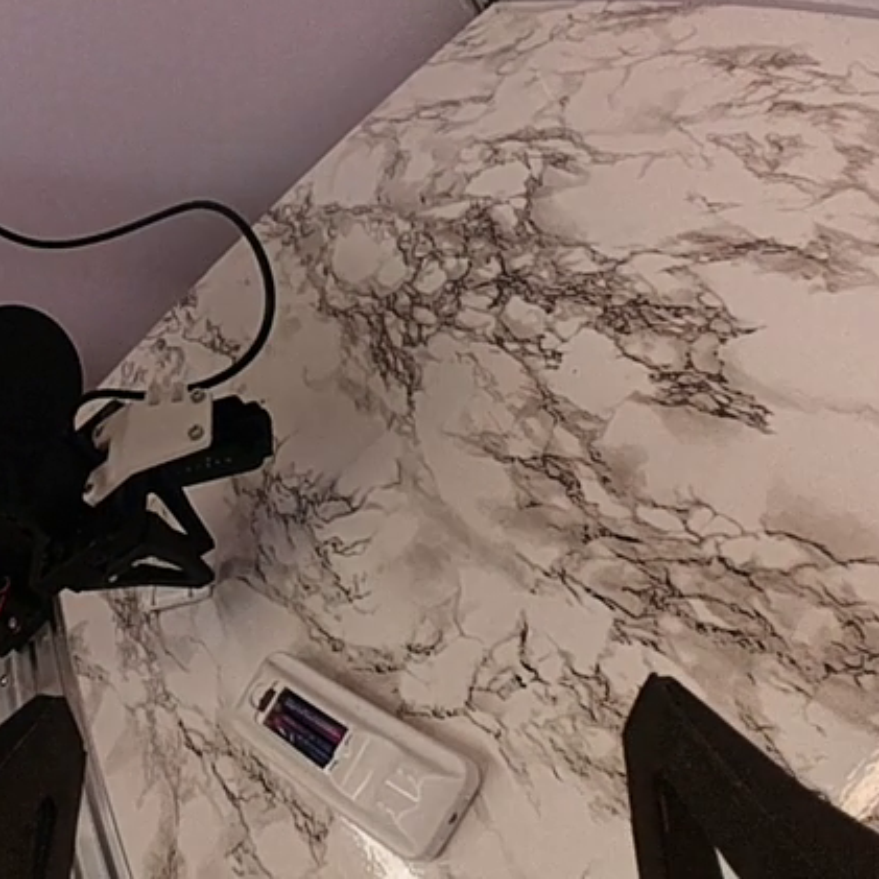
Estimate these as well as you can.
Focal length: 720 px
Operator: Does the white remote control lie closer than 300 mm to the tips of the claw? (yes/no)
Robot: Yes
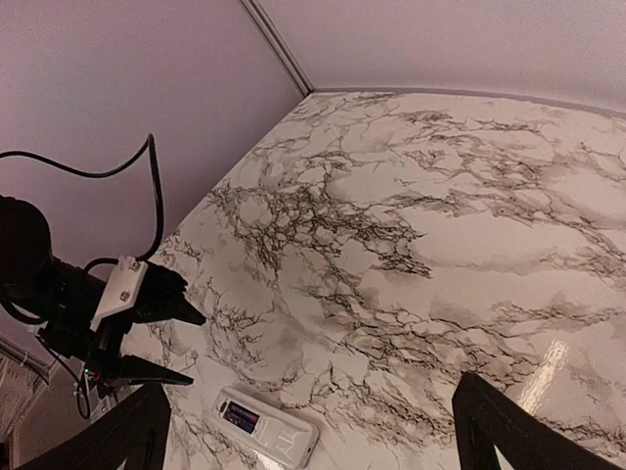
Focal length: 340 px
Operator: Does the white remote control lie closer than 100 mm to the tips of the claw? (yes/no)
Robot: No
